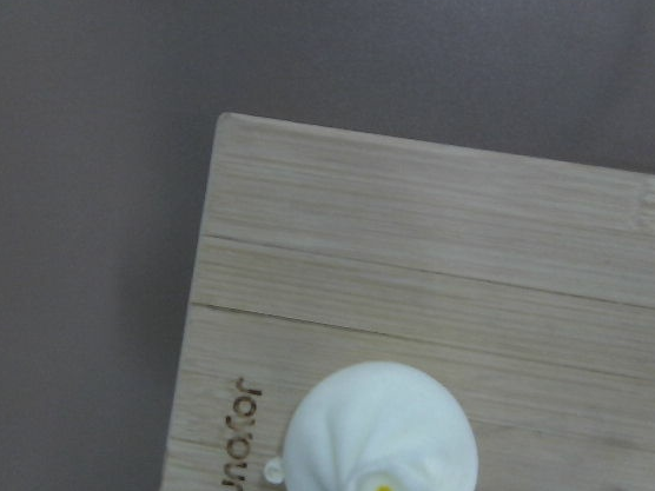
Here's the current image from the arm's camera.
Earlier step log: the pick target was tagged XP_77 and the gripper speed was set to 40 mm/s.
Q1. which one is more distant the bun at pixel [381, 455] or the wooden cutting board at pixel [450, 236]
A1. The wooden cutting board is farther.

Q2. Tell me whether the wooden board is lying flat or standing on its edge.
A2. Lying flat

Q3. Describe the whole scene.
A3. A light wooden board with dark lettering near its left edge rests on a plain grey surface. A round white object with swirled folds and a small yellow spot sits on the board, partly cut off by the bottom of the photo.

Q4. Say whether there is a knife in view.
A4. No, there is no knife in view.

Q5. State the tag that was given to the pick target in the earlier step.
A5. The pick target was tagged XP_77.

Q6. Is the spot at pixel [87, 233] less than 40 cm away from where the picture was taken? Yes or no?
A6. yes

